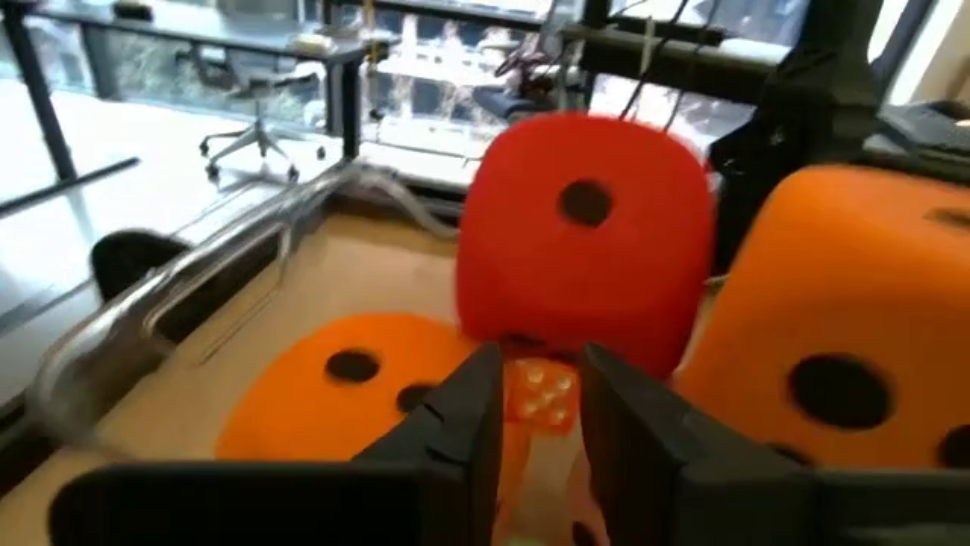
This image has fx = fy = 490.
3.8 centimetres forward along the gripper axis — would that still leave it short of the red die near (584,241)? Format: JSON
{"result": true}
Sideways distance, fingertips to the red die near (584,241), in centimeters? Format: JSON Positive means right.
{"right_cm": 2.0}
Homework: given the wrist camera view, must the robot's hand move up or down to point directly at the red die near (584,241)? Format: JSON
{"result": "up"}
